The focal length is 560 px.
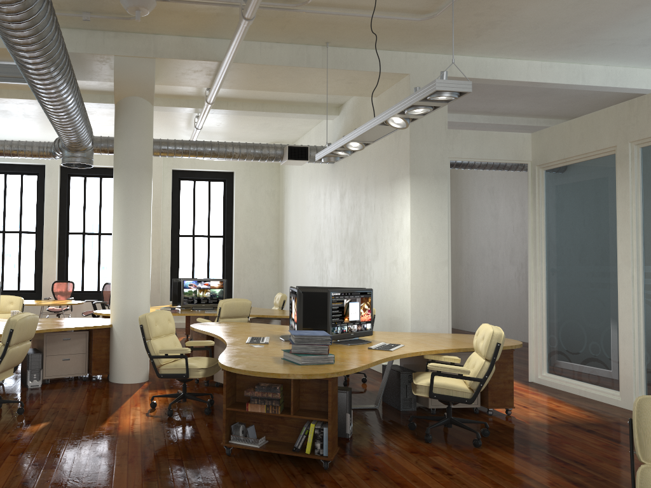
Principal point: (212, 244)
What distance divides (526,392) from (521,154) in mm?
3195

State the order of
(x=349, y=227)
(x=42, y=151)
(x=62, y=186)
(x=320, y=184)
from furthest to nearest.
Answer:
1. (x=62, y=186)
2. (x=320, y=184)
3. (x=42, y=151)
4. (x=349, y=227)

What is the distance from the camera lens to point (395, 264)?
25.9 ft

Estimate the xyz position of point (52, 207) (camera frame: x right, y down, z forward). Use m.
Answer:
(-3.88, -0.88, 13.62)

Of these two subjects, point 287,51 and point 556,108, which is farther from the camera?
point 556,108

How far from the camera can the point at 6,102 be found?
31.9 ft

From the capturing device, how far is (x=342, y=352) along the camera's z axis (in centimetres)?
508

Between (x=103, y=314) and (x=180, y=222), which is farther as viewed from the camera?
(x=180, y=222)

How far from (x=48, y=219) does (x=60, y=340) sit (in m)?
6.98

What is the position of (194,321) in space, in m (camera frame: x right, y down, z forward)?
(-0.36, 1.56, 11.31)

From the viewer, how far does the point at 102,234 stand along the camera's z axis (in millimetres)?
14065

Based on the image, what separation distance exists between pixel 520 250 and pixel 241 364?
402 inches

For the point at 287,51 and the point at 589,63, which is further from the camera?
the point at 589,63

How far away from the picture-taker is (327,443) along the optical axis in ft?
13.7

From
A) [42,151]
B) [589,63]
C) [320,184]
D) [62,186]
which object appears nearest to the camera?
[589,63]

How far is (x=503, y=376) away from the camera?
583 centimetres

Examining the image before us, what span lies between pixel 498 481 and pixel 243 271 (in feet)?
33.8

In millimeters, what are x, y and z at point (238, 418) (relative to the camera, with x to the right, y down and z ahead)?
(210, 1454, 4698)

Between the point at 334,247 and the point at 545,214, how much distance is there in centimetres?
357

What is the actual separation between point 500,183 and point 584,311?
6782 millimetres

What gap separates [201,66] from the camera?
7412 mm

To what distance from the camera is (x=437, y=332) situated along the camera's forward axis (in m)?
7.49

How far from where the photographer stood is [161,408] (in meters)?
5.96
